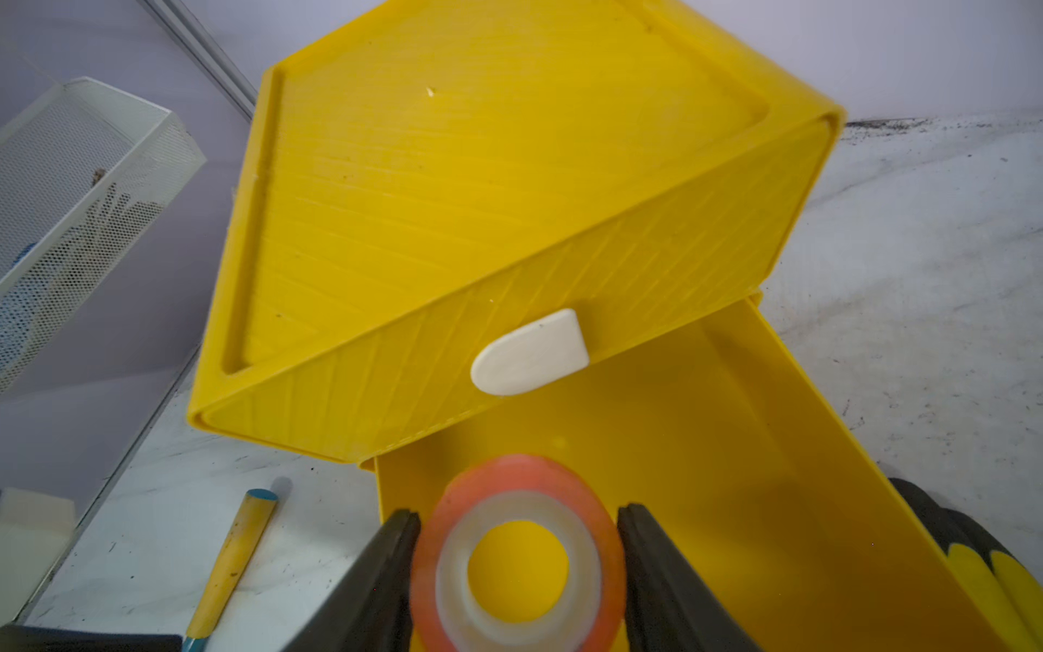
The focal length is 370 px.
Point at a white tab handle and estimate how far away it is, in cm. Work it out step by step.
Pixel: (529, 354)
Opposite edges: (472, 382), (582, 335)
Size in the image = √((582 − 472)² + (382 − 335)²) = 120 px
True size ≈ 3.8 cm
Depth = focal length × true size / size in the image = 370 × 3.8 / 120 = 11.7 cm
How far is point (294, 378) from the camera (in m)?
0.103
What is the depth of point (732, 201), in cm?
9.7
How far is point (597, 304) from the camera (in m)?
0.117
